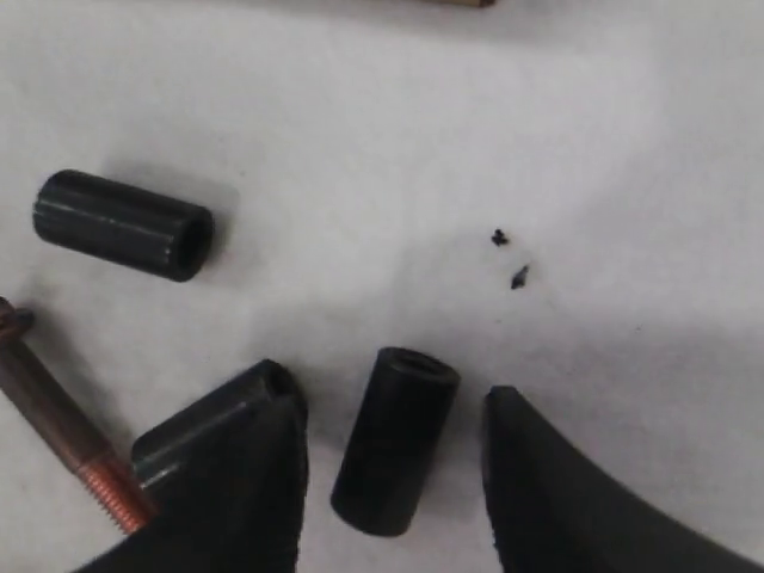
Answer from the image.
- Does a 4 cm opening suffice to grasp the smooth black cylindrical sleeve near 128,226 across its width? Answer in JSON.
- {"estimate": true}
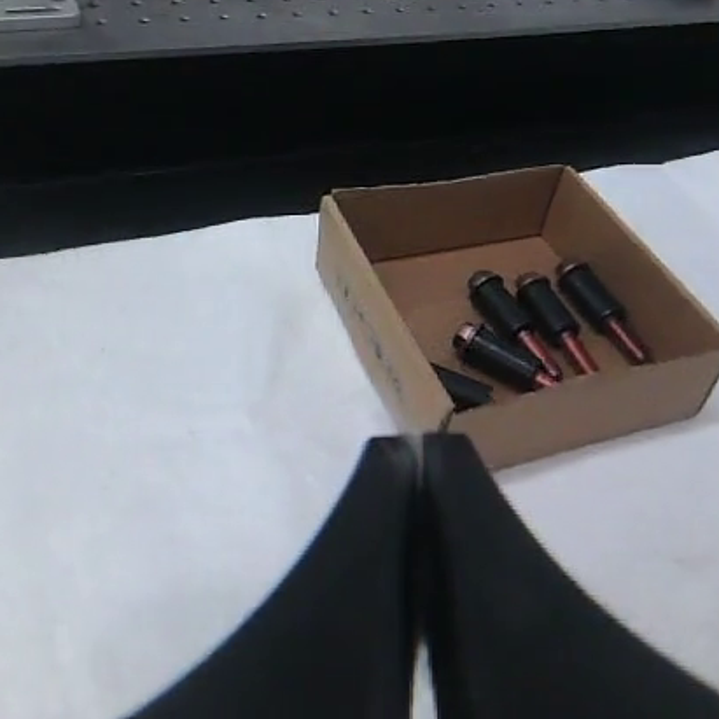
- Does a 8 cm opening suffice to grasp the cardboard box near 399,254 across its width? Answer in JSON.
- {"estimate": false}
